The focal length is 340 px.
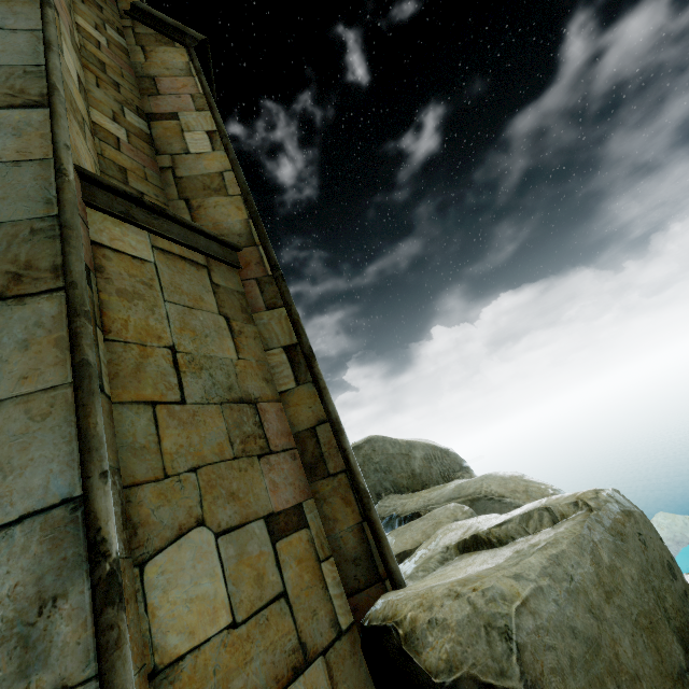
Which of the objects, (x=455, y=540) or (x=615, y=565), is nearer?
(x=615, y=565)

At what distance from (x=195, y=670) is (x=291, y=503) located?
105 cm

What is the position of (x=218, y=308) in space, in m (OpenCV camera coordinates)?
(-1.11, -0.32, 3.03)

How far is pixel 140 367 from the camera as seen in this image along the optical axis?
7.00 feet

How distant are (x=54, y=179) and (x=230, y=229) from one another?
70.1 inches

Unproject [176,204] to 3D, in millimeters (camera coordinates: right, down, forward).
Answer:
(-1900, -1584, 3885)

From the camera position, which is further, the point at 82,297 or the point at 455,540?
the point at 455,540

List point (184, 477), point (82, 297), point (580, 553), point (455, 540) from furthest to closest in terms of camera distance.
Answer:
1. point (455, 540)
2. point (580, 553)
3. point (184, 477)
4. point (82, 297)

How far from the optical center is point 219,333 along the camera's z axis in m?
2.87

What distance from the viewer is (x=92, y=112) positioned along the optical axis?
11.9 ft

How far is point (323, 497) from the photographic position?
108 inches

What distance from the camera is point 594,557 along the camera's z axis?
2236 millimetres

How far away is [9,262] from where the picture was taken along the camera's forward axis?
187 centimetres

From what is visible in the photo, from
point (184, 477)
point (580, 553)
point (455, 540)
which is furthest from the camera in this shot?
point (455, 540)

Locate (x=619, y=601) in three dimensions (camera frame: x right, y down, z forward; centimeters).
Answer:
(167, 156, 210)

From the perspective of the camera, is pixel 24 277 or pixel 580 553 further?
pixel 580 553

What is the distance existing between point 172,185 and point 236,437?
126 inches

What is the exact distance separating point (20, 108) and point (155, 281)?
4.79ft

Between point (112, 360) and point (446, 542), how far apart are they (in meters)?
3.12

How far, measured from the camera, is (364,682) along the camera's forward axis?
222 centimetres

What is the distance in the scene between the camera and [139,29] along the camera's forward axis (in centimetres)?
539

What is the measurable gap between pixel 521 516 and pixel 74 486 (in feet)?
9.89

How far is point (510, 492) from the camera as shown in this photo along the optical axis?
6758mm
